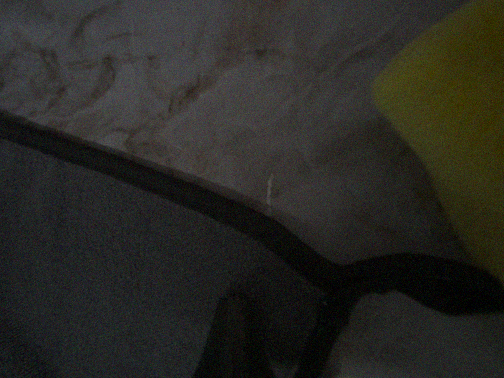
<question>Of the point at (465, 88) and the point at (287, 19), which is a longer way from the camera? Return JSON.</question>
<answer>{"answer": "point at (287, 19)"}</answer>
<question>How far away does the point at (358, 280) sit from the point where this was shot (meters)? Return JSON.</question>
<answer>{"answer_m": 0.084}</answer>
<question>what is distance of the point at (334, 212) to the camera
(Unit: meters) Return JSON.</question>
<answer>{"answer_m": 0.084}</answer>
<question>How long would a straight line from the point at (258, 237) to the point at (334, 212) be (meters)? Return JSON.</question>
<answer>{"answer_m": 0.031}</answer>
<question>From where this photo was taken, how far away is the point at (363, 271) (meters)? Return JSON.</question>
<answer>{"answer_m": 0.084}</answer>
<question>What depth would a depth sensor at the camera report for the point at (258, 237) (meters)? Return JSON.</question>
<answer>{"answer_m": 0.091}</answer>
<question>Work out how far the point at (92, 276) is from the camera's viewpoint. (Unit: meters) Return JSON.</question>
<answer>{"answer_m": 0.107}</answer>
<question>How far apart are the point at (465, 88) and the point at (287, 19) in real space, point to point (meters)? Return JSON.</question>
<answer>{"answer_m": 0.057}</answer>
